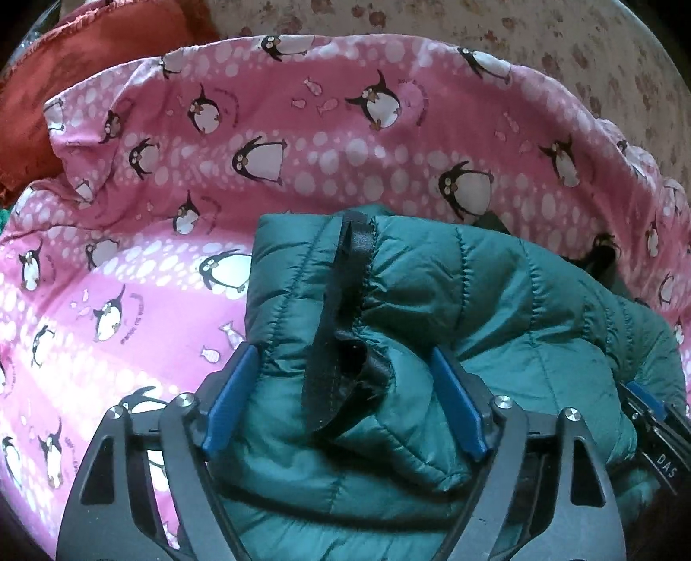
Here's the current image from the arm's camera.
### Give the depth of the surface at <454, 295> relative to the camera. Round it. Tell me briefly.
Measured from the camera, the surface at <454, 295> is 11 centimeters away.

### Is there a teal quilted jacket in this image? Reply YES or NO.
YES.

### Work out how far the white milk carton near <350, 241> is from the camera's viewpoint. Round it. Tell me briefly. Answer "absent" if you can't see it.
absent

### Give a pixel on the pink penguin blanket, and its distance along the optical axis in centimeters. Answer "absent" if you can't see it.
<302, 151>, 21 centimeters

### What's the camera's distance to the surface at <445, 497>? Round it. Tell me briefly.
Measured from the camera, the surface at <445, 497> is 7 centimeters away.

